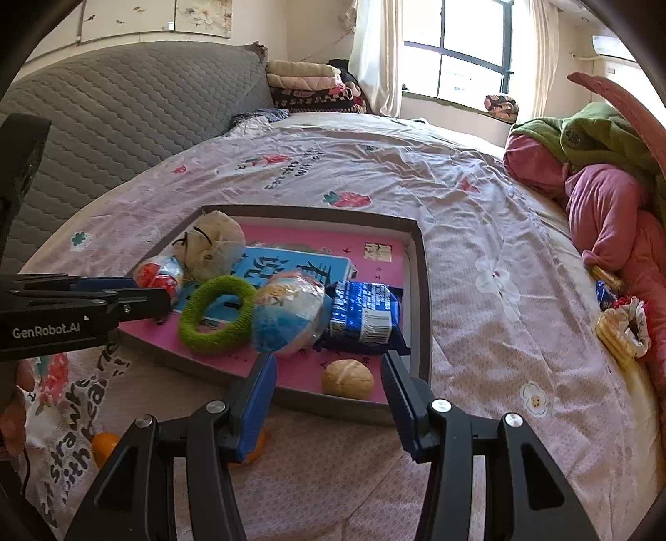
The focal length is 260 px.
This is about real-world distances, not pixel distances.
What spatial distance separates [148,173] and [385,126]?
3.322ft

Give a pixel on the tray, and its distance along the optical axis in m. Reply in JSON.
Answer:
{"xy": [291, 390], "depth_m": 0.137}

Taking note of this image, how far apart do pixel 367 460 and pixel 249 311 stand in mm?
137

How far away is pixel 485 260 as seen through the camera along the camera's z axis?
0.278m

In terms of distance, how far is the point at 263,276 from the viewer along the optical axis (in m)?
0.254

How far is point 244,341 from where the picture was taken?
18.6cm

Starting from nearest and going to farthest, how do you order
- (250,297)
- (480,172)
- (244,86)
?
(250,297) < (480,172) < (244,86)

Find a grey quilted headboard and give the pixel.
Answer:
[125, 103]

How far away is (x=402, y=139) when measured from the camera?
0.668 metres

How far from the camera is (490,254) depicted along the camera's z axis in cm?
29.2

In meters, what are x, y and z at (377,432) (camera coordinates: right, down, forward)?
(0.031, 0.092, 0.146)

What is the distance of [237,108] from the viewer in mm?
1060

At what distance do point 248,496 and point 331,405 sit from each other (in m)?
0.080

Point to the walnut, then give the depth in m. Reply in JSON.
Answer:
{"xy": [347, 379], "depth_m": 0.140}

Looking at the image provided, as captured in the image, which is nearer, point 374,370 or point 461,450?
point 461,450

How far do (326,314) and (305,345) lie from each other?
27 mm

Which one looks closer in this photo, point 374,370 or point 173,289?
point 374,370

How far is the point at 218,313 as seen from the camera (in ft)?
0.707

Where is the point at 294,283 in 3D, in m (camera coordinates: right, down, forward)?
(-0.025, -0.005, 0.173)

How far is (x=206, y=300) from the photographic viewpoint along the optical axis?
0.690 feet
